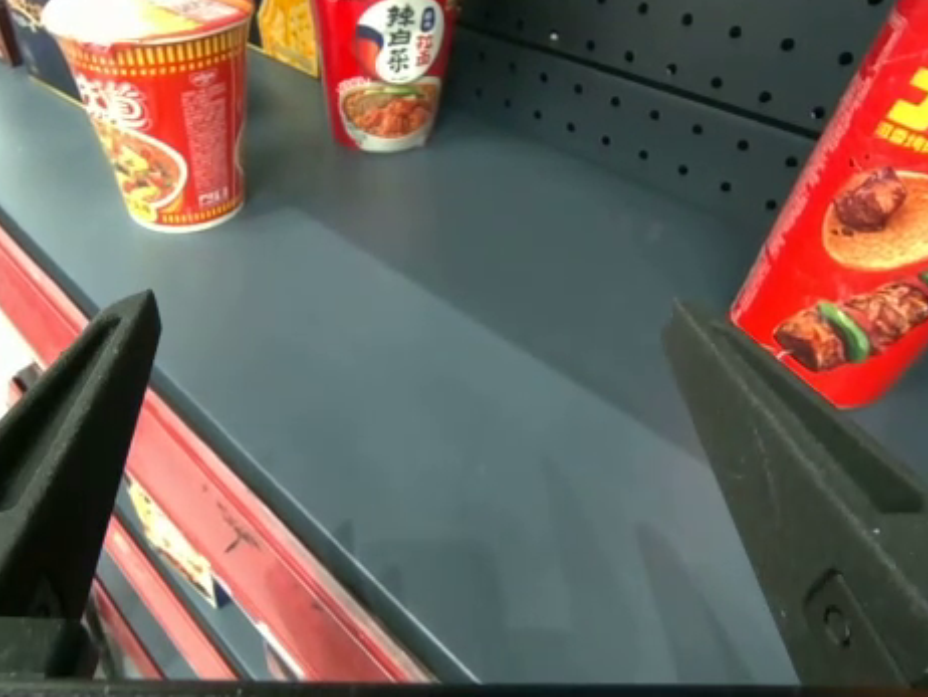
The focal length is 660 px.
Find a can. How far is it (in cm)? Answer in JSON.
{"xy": [382, 13], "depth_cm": 37.2}
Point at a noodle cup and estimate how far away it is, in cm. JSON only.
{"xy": [151, 31], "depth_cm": 29.9}
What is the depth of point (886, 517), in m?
0.075
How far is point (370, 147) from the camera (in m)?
0.432
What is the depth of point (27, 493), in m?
0.077
